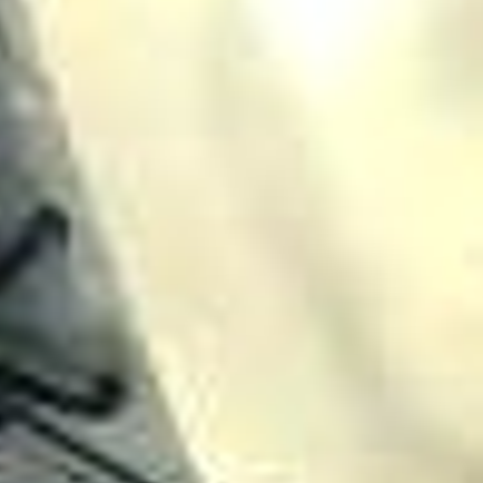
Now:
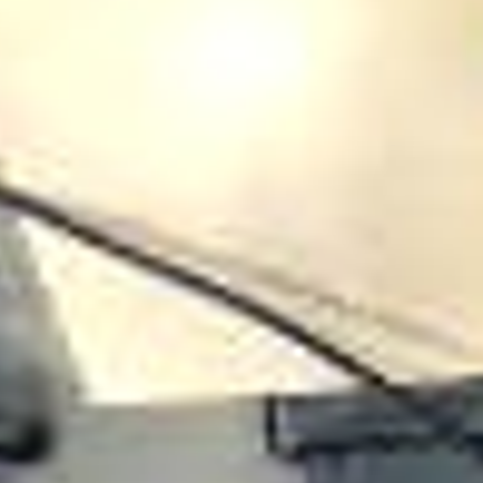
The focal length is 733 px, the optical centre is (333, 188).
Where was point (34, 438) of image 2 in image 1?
[109, 391]
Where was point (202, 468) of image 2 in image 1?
hidden
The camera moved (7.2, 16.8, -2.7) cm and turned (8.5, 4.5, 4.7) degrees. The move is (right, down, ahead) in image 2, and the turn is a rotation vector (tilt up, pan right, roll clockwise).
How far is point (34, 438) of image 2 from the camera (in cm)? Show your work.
In image 1: (109, 391)
Lens distortion: too large to triangulate
Depth by eye ~ 134.8 cm
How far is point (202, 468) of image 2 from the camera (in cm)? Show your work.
In image 1: hidden, so can't triangulate
Depth by eye ~ 136.5 cm
